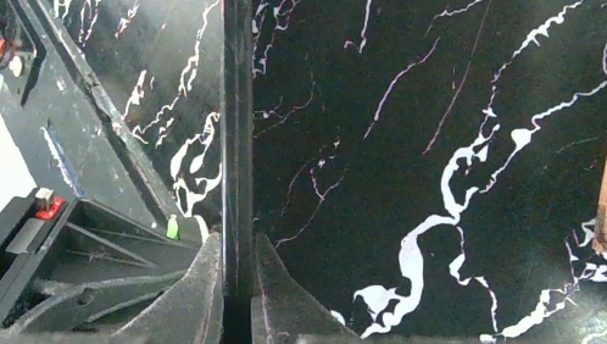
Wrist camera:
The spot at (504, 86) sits 21 centimetres from the camera.
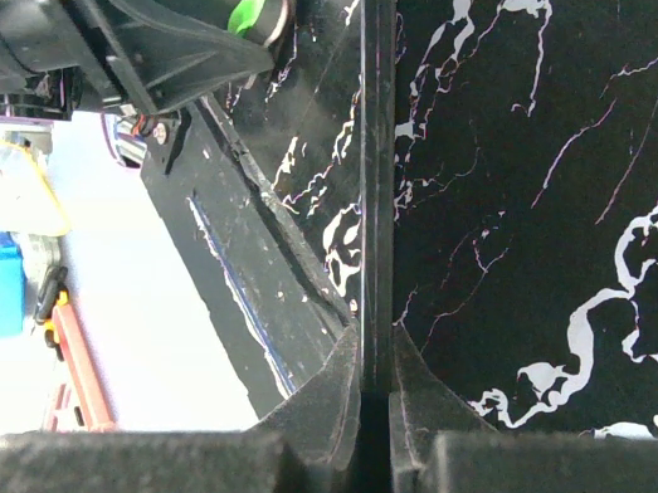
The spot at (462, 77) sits 26 centimetres from the camera.
